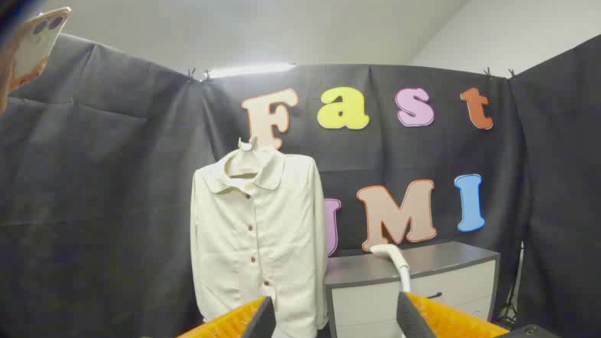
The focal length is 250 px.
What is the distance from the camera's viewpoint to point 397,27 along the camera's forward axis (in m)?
1.921

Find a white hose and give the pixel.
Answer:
(404, 336)

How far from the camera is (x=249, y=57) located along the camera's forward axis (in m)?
2.401

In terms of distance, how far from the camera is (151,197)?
80.8 centimetres

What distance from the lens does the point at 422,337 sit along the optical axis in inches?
3.26

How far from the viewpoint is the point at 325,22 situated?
1962 millimetres

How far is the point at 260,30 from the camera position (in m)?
2.035

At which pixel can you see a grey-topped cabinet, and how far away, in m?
(368,304), 0.545 m

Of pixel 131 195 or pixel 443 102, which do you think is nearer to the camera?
pixel 131 195

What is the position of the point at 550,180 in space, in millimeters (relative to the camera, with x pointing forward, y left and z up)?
(772, -1212, -23)

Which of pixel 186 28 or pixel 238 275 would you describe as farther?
pixel 186 28

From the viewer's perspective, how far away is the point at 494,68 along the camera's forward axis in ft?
3.871

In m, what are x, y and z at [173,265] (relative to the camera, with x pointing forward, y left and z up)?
(0.771, 0.481, -0.380)

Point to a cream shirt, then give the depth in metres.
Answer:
[258,244], 0.664 metres

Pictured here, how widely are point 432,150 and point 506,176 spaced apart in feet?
1.461

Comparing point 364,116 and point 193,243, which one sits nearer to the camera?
point 193,243

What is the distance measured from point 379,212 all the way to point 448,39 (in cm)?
196.0

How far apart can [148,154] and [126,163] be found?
0.367 ft

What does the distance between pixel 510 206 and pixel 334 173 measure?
35.43 inches

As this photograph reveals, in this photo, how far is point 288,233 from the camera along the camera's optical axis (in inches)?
25.96
